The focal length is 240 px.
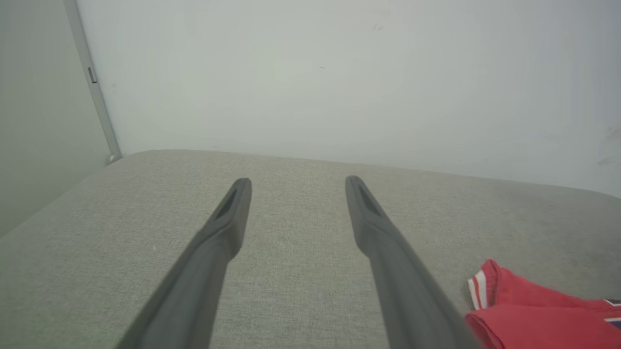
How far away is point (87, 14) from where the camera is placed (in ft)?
1.69

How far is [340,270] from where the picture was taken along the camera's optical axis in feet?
0.81

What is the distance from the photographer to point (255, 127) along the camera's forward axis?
0.63 m

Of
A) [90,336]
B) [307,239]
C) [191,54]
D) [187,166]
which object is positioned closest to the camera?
[90,336]

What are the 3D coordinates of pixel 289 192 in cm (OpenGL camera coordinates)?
(-2.9, -3.9, -36.0)

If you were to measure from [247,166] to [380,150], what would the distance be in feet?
1.23

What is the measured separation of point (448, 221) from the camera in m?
0.33

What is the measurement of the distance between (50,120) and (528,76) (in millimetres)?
1088

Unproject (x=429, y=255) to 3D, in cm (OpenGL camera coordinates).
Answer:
(13.7, -10.2, -27.1)

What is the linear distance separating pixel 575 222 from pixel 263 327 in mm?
495

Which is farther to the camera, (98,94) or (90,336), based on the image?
(98,94)

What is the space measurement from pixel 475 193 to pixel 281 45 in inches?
19.49

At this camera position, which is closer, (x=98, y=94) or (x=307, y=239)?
(x=307, y=239)

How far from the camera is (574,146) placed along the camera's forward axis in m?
0.63

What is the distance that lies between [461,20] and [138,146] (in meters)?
0.87

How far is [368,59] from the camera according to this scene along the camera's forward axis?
54.5 centimetres

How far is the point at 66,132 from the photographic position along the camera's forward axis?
1.723 ft

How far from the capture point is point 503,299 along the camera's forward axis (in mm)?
217

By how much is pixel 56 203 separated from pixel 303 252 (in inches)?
13.77

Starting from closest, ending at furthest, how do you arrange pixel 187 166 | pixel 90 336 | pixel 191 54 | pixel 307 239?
pixel 90 336
pixel 307 239
pixel 187 166
pixel 191 54

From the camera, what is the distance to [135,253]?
243mm

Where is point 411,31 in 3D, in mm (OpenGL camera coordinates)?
(222, 296, -515)

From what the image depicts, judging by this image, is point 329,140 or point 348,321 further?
point 329,140
